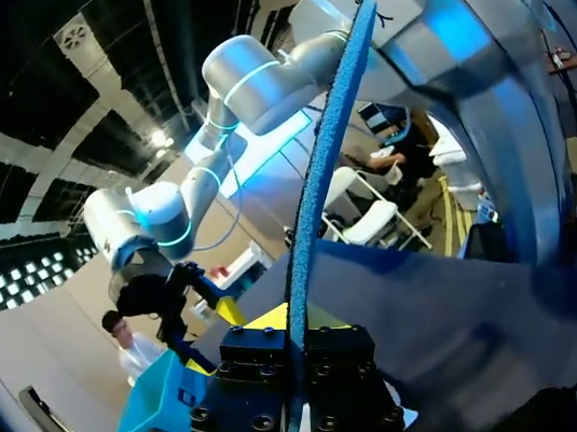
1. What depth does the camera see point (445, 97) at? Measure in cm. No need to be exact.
The depth is 38 cm.
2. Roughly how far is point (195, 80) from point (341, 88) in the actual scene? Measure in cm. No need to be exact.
It's about 617 cm.
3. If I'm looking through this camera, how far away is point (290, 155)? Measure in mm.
2174 mm from the camera.
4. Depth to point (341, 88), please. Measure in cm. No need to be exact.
It's 6 cm away.
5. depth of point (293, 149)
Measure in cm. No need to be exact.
Close to 215 cm.
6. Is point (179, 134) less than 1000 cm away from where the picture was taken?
Yep.
